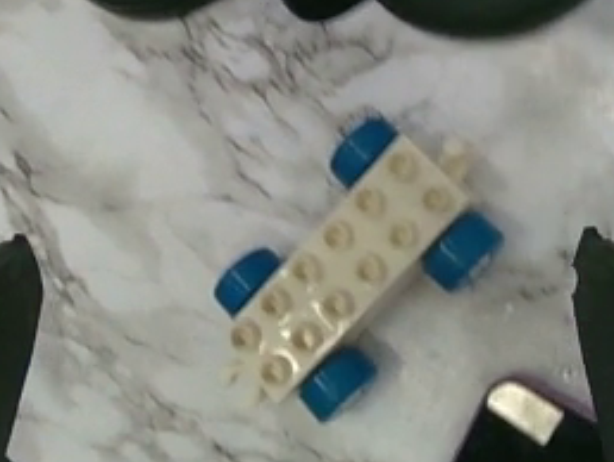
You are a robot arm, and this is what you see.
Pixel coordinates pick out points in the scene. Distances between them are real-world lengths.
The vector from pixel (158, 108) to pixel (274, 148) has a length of 2.2 inches.
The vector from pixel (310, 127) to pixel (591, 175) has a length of 4.1 inches.
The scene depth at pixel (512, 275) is 12.5 inches.
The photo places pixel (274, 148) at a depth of 14.0 inches.
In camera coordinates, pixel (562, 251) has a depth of 12.2 inches.
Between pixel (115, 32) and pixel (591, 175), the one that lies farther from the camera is pixel (115, 32).
